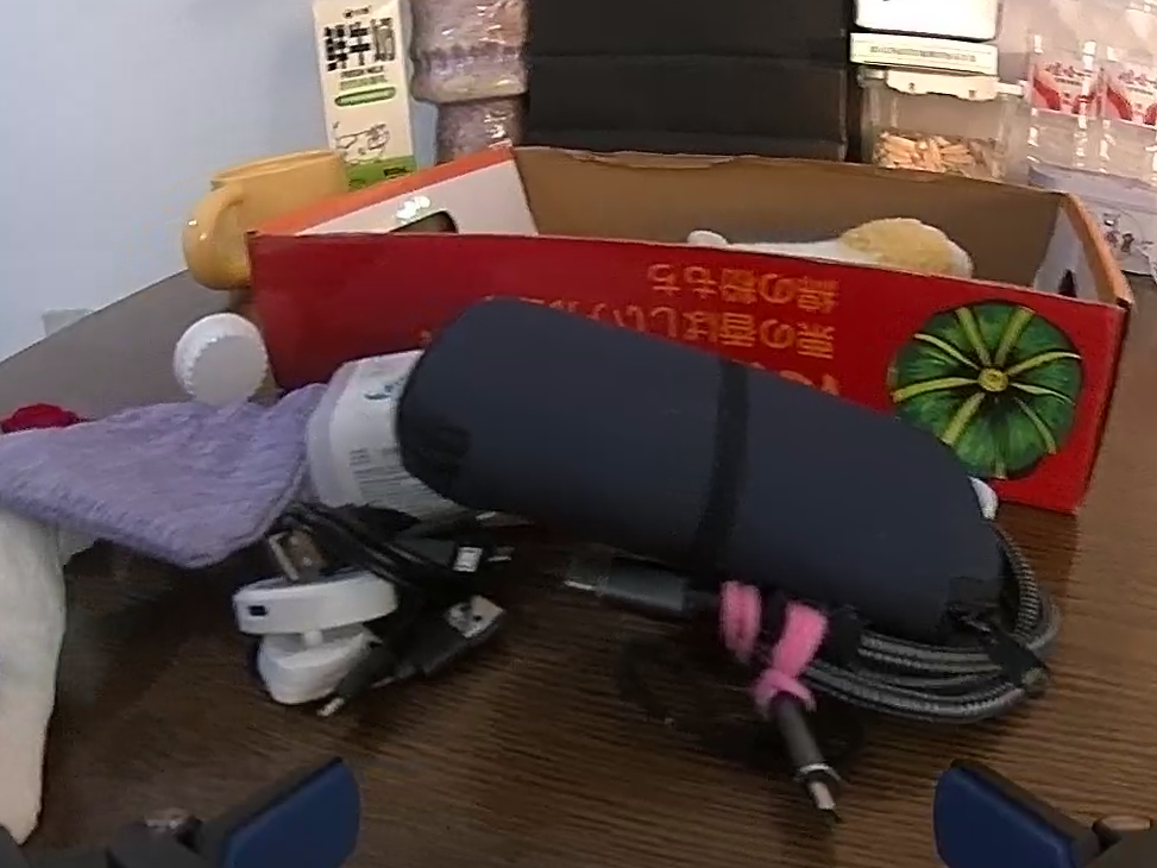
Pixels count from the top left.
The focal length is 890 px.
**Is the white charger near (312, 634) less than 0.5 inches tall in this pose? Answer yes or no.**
no

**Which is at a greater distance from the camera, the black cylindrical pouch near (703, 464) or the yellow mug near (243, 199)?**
yellow mug

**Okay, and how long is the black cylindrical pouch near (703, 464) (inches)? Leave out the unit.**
5.3

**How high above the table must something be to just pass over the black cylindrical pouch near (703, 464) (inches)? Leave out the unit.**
2.8

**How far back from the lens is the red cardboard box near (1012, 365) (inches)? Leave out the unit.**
9.5

